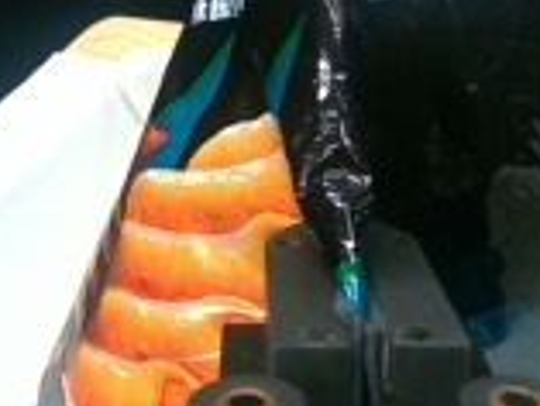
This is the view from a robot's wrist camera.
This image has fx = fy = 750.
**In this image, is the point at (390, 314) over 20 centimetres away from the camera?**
nope

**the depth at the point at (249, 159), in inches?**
4.4 inches

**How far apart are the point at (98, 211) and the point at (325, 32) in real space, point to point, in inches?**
9.2 inches

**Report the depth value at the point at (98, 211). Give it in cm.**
31.2 centimetres

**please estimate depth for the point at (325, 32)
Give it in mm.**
94 millimetres

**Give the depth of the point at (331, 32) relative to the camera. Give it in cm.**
9.4 centimetres

